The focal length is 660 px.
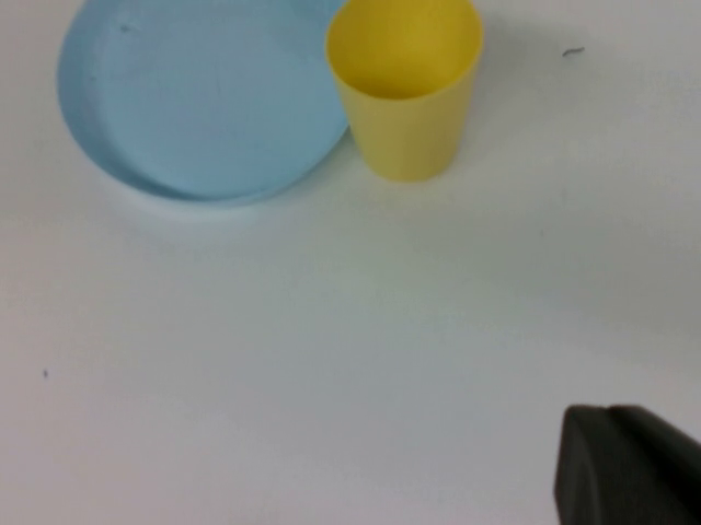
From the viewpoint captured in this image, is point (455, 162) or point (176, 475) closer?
point (176, 475)

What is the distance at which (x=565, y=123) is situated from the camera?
39.7cm

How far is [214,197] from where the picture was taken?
1.315 feet

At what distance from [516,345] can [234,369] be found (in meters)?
0.150

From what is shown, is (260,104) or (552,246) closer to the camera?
(552,246)

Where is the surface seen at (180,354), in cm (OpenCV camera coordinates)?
(-8.9, 4.7, 36.6)

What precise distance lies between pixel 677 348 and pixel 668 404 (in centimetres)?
3.0

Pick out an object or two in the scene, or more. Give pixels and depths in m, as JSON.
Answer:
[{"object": "blue plate", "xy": [197, 104], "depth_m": 0.430}, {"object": "yellow cup", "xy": [404, 85], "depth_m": 0.392}]

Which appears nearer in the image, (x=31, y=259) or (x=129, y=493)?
(x=129, y=493)

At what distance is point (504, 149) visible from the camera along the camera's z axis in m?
0.394

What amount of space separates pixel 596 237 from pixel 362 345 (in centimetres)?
14.2

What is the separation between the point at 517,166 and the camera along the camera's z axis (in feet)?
1.276

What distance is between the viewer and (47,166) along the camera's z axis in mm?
427

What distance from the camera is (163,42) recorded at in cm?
45.4

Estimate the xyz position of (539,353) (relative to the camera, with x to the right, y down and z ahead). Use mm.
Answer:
(102, 43, 343)

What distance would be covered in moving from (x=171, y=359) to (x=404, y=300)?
132 millimetres

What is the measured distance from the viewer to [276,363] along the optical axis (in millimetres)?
357

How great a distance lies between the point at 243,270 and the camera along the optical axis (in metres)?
0.381
